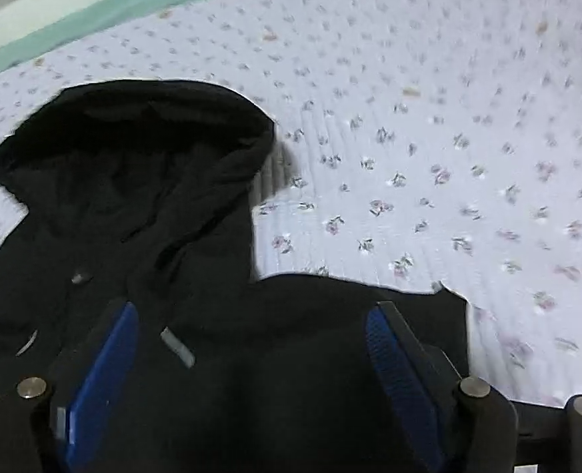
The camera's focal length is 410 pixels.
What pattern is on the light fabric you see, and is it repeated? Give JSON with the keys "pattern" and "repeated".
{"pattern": "small floral sprigs", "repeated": true}
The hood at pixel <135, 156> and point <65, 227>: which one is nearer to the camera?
Comparing the hood at pixel <135, 156> with point <65, 227>, the nearer to the camera is point <65, 227>.
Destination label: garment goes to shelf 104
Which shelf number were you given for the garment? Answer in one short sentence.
The garment goes to shelf 104.
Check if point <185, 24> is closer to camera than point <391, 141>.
Nope
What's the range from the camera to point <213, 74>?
The distance from the camera to point <213, 74> is 45.8cm.
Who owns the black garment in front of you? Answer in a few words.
Can't tell from the photo.
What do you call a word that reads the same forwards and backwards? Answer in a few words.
A palindrome.
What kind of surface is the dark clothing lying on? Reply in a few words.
A pale, patterned fabric, like bedding.
